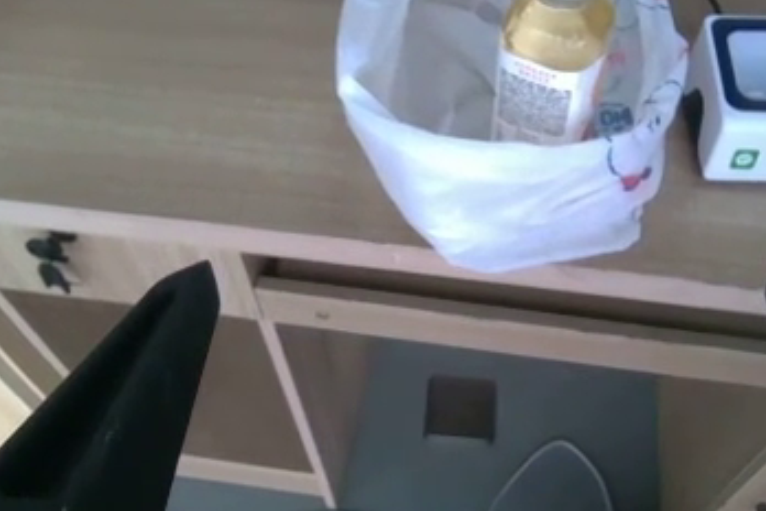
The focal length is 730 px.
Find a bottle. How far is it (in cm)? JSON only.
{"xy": [557, 27], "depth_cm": 40.4}
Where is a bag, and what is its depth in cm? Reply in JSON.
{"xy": [518, 203], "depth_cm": 42.1}
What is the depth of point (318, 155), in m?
0.541
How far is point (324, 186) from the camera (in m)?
0.524
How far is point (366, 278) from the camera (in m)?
0.600
